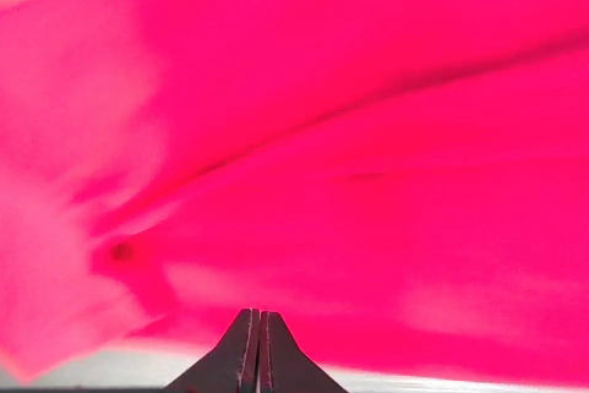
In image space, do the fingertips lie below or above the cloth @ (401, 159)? Below.
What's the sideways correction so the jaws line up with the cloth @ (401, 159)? 0.056 m to the right.
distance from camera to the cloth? Approx. 0.192 m.
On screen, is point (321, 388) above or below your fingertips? Below.
